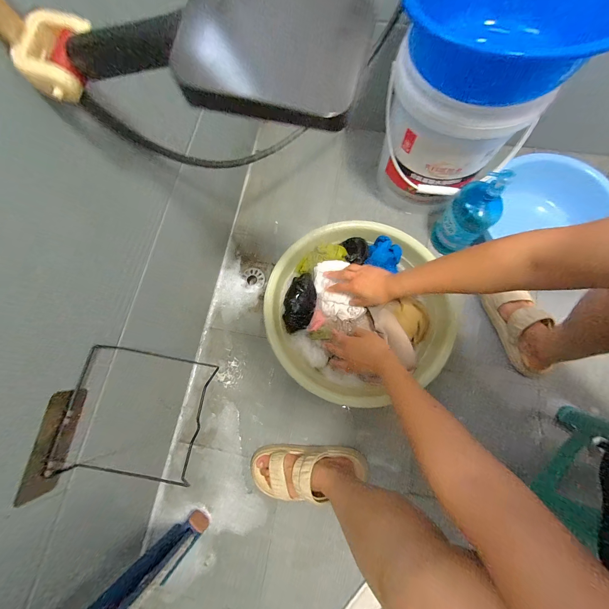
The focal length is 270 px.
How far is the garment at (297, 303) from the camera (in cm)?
63.4
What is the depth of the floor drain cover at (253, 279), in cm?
78.9
